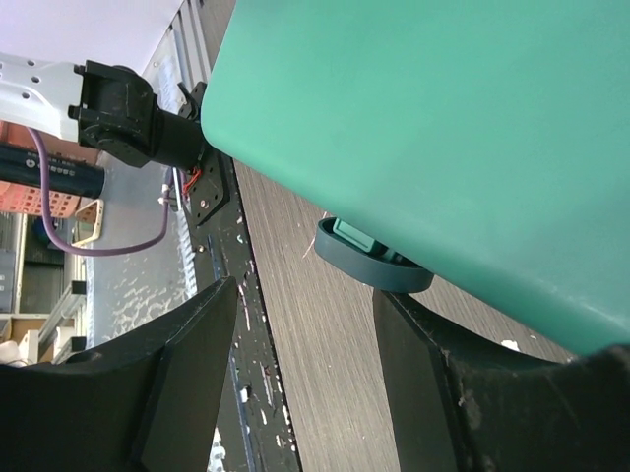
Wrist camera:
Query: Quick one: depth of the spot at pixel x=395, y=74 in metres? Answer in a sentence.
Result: It's roughly 0.097 m from the lens.
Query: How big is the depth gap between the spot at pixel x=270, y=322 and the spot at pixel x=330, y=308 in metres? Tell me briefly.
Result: Roughly 0.050 m farther from the camera.
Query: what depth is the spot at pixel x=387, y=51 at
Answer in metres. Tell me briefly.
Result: Somewhere near 0.100 m.
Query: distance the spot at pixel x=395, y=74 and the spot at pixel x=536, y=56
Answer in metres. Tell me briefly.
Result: Roughly 0.033 m in a straight line.
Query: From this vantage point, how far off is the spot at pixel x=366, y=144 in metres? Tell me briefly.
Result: Roughly 0.101 m from the viewpoint.
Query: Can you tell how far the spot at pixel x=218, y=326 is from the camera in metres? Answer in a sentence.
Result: The depth is 0.118 m.
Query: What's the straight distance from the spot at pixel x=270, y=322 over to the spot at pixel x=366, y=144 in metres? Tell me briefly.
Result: Estimated: 0.282 m.
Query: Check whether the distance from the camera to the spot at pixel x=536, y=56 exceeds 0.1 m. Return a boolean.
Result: False
